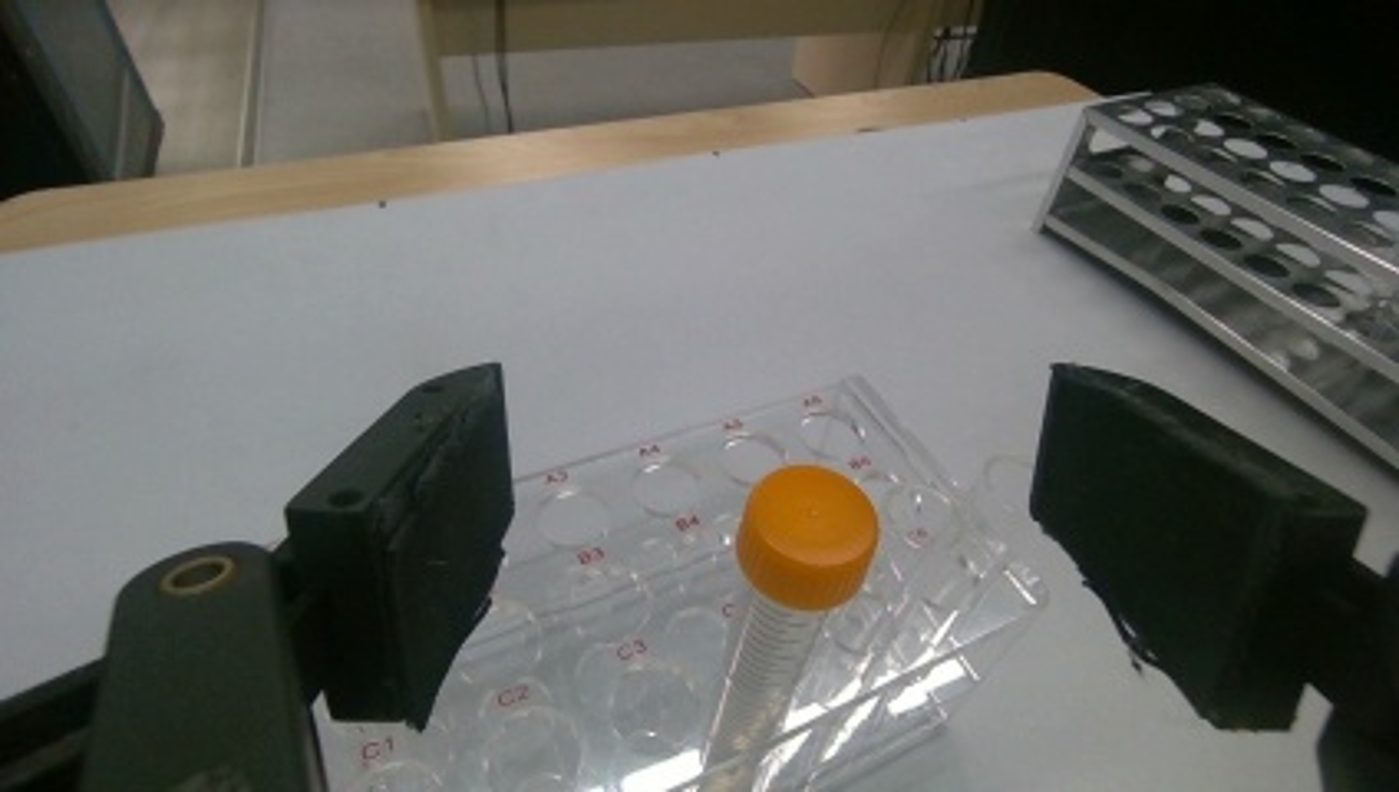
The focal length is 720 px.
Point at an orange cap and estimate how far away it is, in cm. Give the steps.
Pixel: (810, 532)
Edge pixels: (786, 601), (829, 470)
Size in pixels = sqrt((829 - 786)^2 + (601 - 470)^2) = 138 px
Physical size ≈ 2.2 cm
Distance = focal length * physical size / size in pixels = 720 * 2.2 / 138 = 11.5 cm
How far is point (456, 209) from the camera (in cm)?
38.3
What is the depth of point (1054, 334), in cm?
34.3
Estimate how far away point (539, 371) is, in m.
0.301
